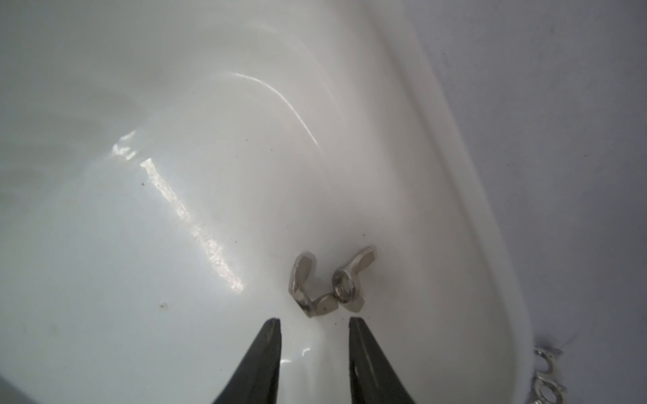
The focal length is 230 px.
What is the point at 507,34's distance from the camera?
10.2cm

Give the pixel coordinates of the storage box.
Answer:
(402,157)

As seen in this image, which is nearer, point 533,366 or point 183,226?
point 183,226

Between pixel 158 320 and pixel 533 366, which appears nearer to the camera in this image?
pixel 158 320

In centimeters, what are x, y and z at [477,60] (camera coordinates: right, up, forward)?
(7.3, 6.0, 10.3)

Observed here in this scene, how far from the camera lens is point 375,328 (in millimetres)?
130

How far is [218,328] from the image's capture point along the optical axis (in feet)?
0.387

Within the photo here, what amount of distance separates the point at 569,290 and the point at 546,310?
0.018 m

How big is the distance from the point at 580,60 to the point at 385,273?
13.4 centimetres

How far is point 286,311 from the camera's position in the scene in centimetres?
12.0

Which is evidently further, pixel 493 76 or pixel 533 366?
pixel 533 366

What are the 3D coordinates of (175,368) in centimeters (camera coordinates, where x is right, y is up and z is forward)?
(-7.5, -8.3, 12.0)

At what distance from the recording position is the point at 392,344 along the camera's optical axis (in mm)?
134

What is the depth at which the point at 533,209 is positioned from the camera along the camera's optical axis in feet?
0.404

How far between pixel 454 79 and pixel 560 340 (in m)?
0.172

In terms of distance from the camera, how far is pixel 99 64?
8.5 centimetres

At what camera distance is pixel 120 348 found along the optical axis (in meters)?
0.114

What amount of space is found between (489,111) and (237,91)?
0.116 metres
